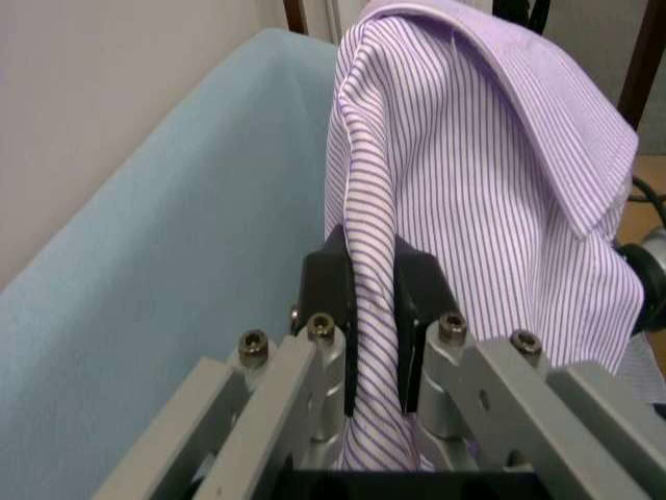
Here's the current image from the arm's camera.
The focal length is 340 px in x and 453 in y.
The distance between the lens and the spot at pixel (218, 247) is 55.2 cm.
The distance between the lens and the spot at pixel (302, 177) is 78.5 cm.
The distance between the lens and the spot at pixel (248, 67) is 65.9 cm.
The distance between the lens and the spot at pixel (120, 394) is 40.8 cm.
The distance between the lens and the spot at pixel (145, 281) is 43.9 cm.
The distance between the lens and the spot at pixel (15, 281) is 38.1 cm.
